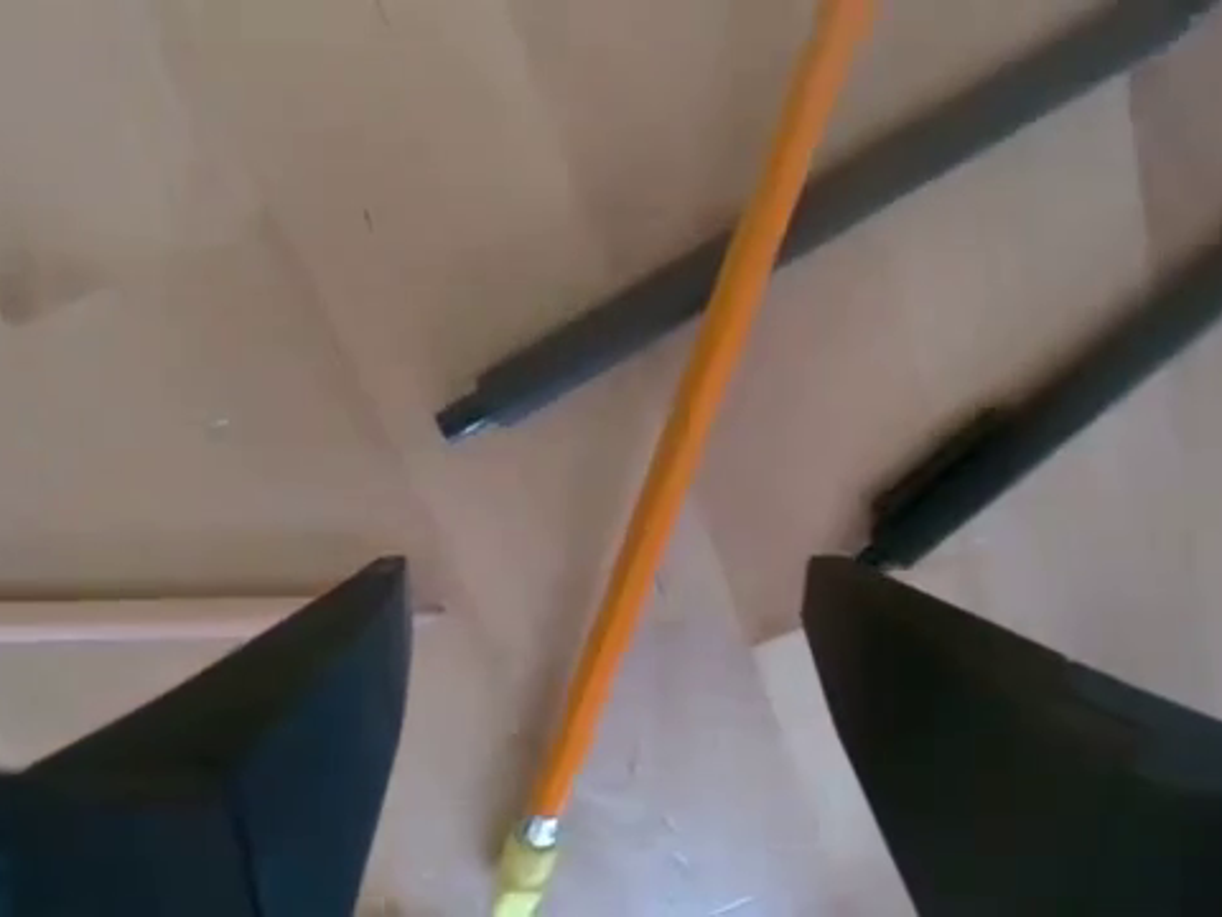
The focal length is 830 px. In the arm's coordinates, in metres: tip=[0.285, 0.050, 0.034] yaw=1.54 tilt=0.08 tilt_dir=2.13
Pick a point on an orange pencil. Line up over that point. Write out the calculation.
Orange pencil: at (693, 436)
Where the gripper would land: (563, 481)
Gap right in the picture ≈ 0.020 m
Gap up in the picture ≈ 0.013 m
Picture right, in the arm's axes = (cos(yaw), sin(yaw)) = (cos(1.54), sin(1.54)) = (0.031, 1.000)
Picture up, in the arm's axes = (-sin(yaw), cos(yaw)) = (-1.000, 0.031)
Move = gap right * picture right + gap up * picture up = 0.020 * (0.031, 1.000) + 0.013 * (-1.000, 0.031) = (-0.012, 0.020) m
Goal = tip + move = (0.285, 0.050) + (-0.012, 0.020) = (0.273, 0.070) m
Length of the move = sqrt((-0.012)^2 + 0.020^2) = 0.023 m
Lined up to begin with (within 0.02 m)? 0.023 >= 0.02, so no
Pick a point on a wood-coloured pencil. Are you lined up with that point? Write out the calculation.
Wood-coloured pencil: at (19, 620)
Where the gripper would land: (563, 481)
Gap right in the picture ≈ -0.100 m
Gap up in the picture ≈ -0.025 m
Picture right, in the arm's axes = (cos(yaw), sin(yaw)) = (cos(1.54), sin(1.54)) = (0.031, 1.000)
Picture up, in the arm's axes = (-sin(yaw), cos(yaw)) = (-1.000, 0.031)
Move = gap right * picture right + gap up * picture up = -0.100 * (0.031, 1.000) + (-0.025) * (-1.000, 0.031) = (0.022, -0.101) m
Goal = tip + move = (0.285, 0.050) + (0.022, -0.101) = (0.307, -0.051) m
Length of the move = sqrt(0.022^2 + (-0.101)^2) = 0.103 m
Lined up (within 0.02 m)? 0.103 >= 0.02, so no
